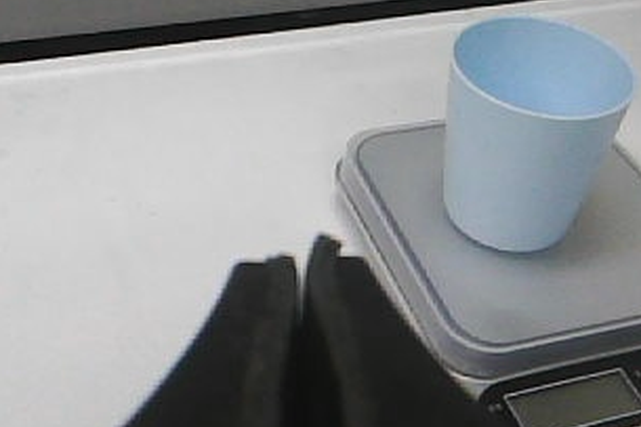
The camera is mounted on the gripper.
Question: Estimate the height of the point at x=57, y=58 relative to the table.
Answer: 0.0cm

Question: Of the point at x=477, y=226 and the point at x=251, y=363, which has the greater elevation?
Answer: The point at x=251, y=363

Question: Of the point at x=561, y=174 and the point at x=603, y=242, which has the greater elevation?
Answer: The point at x=561, y=174

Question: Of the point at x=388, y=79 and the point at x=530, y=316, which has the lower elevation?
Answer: The point at x=388, y=79

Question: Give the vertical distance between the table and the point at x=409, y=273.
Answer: 3.1cm

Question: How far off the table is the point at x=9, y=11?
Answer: 3.1cm

